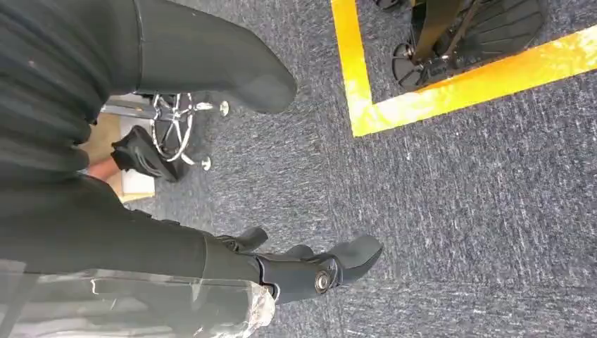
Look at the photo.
**Question:** in the picture how much farther away the surface at (196, 103) is than the surface at (385, 212)
Answer in a sentence.
**Answer:** From the viewpoint, the surface at (196, 103) is farther than the surface at (385, 212) by approximately 344 mm.

**Question:** in the picture how much farther away the surface at (165, 134) is than the surface at (539, 243)
Answer in a sentence.
**Answer:** From the viewpoint, the surface at (165, 134) is farther than the surface at (539, 243) by approximately 572 mm.

**Question:** in the picture how much farther away the surface at (333, 304) is than the surface at (445, 272)
Answer in a sentence.
**Answer:** From the viewpoint, the surface at (333, 304) is farther than the surface at (445, 272) by approximately 158 mm.

**Question:** Camera-to-surface at (419, 91) range? Answer in a sentence.
**Answer:** The camera is separated from the surface at (419, 91) by 578 mm.

